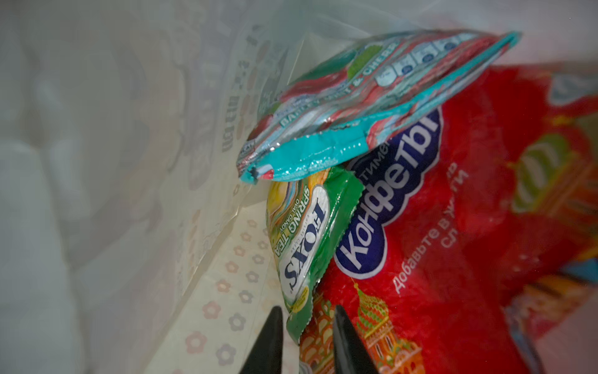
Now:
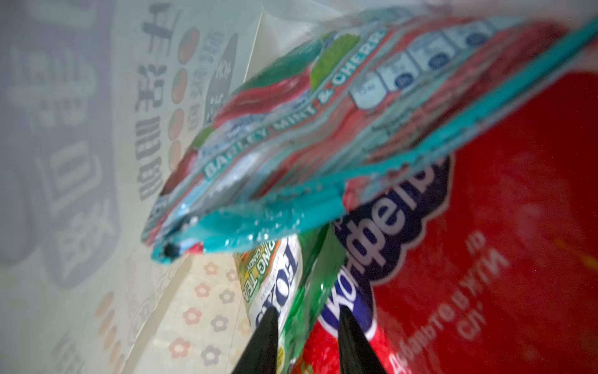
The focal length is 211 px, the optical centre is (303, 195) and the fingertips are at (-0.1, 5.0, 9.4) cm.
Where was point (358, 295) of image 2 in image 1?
[373, 239]
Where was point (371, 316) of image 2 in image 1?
[382, 252]
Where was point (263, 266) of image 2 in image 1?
[294, 227]
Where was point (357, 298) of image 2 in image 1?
[371, 242]
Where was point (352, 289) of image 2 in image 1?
[368, 235]
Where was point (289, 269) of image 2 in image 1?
[317, 221]
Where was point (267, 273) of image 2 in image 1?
[297, 231]
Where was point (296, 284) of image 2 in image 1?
[323, 229]
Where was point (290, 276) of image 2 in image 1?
[318, 225]
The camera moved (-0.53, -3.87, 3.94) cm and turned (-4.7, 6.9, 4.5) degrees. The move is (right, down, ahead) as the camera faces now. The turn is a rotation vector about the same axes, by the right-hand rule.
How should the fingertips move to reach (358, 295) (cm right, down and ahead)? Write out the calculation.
In image 1: (373, 239)
Lens distortion: small
Without the rotation = (373, 239) rotated by (4.7, -6.9, -4.5) degrees = (347, 216)
Shift in y = 216 - 295 = -79 px
Pixels from centre = 216 - 195 = 21 px
Depth = (focal length * move down - pixels from centre * move ahead) / shift = (211 * (-3.87) - 21 * 3.94) / (-79) = (-816.57 - 82.74) / (-79) = -899.31 / (-79) = 11.4 cm
Right of the camera ~ 2.9 cm
Down from the camera ~ 5.1 cm
Offset = (right, down, depth) - fingertips = (2.9, 5.1, 11.4) - (-0.1, 5.0, 9.4) = (3.0, 0.1, 2.0) cm
Is that point where the fingertips would close? no
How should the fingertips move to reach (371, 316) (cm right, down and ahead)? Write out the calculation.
In image 1: (382, 252)
Lens distortion: small
Without the rotation = (382, 252) rotated by (4.7, -6.9, -4.5) degrees = (356, 227)
Shift in y = 227 - 316 = -89 px
Pixels from centre = 227 - 195 = 32 px
Depth = (focal length * move down - pixels from centre * move ahead) / shift = (211 * (-3.87) - 32 * 3.94) / (-89) = (-816.57 - 126.08) / (-89) = -942.65 / (-89) = 10.6 cm
Right of the camera ~ 3.4 cm
Down from the camera ~ 5.7 cm
Offset = (right, down, depth) - fingertips = (3.4, 5.7, 10.6) - (-0.1, 5.0, 9.4) = (3.5, 0.7, 1.2) cm
Is that point where the fingertips would close? maybe
